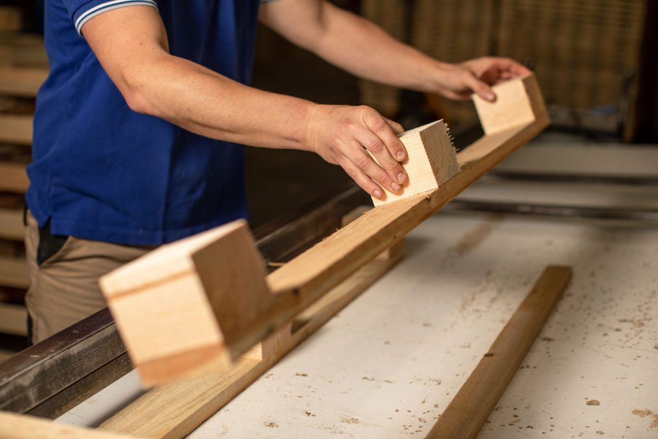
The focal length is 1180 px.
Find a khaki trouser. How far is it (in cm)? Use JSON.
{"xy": [69, 280], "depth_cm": 216.1}
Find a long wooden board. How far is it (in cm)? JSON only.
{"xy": [391, 218], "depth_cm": 153.9}
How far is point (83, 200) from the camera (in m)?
2.104
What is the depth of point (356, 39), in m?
2.474
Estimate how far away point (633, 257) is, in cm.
245.7
